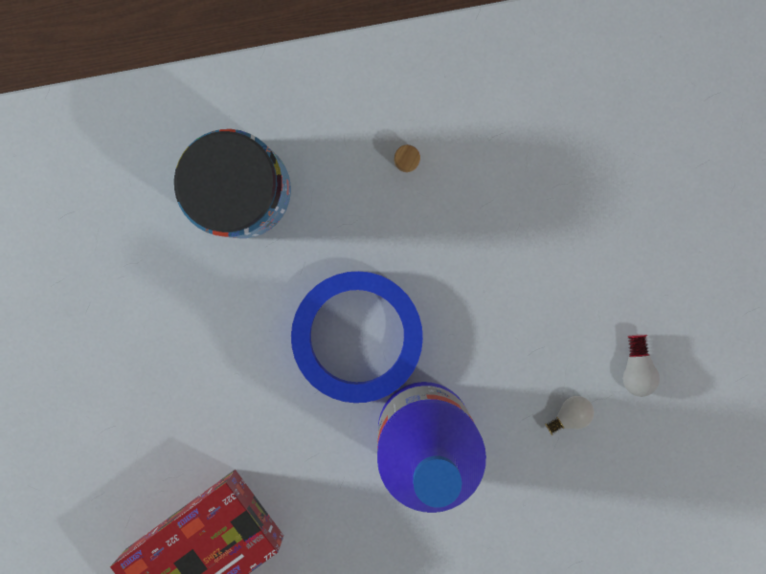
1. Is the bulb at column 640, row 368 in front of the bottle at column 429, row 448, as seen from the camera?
No.
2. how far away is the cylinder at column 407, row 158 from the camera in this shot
1.20 metres.
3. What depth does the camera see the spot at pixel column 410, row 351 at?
1.21 metres.
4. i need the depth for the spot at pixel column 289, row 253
1.23 metres.
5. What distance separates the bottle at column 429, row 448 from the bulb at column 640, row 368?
0.29 metres.
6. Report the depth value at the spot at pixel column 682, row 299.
1.23 metres.
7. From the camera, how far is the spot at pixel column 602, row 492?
1.24 metres.
